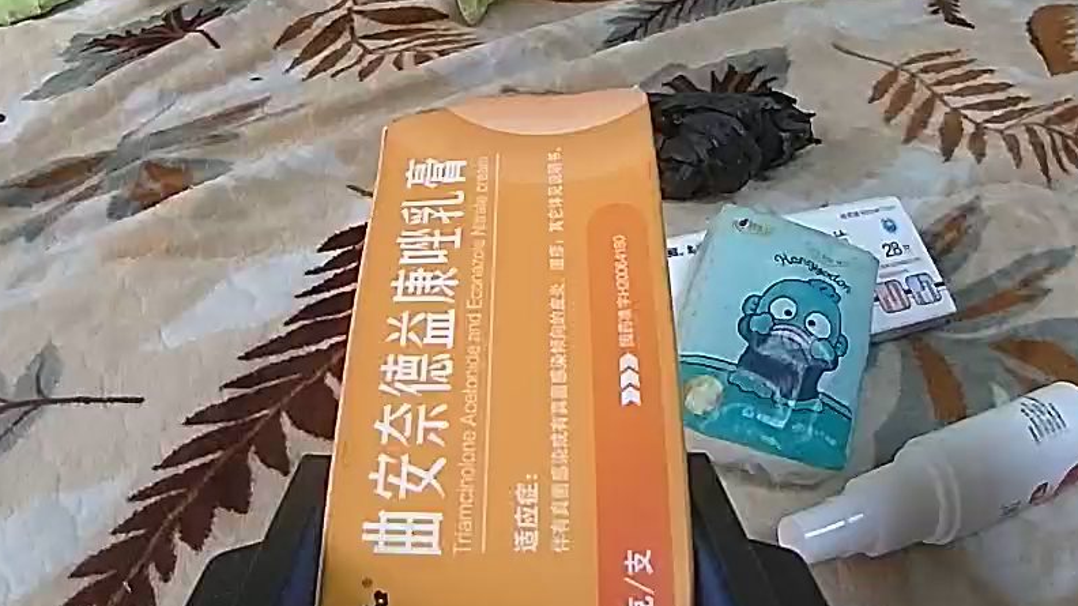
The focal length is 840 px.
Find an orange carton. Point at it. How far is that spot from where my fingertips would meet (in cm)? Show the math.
Where the fingertips would meet: pixel (505, 479), depth: about 13.1 cm
Orange carton: pixel (517, 429), depth: about 10.5 cm
Ahead = object depth - fingertip depth = 10.5 - 13.1 = -2.6 cm
Right of the fingertips: about 0.2 cm
Down from the fingertips: about -1.3 cm
Total distance = sqrt(ahead^2 + right^2 + down^2) = sqrt((-2.6)^2 + 0.2^2 + (-1.3)^2) = 2.9 cm
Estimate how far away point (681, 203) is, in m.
0.33
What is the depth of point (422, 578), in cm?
9.4
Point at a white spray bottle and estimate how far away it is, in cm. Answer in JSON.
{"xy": [960, 477], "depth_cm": 18.3}
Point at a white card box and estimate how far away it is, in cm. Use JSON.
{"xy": [905, 273], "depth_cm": 26.2}
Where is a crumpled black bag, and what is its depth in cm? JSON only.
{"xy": [735, 143], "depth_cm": 31.6}
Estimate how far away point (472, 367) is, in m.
0.11
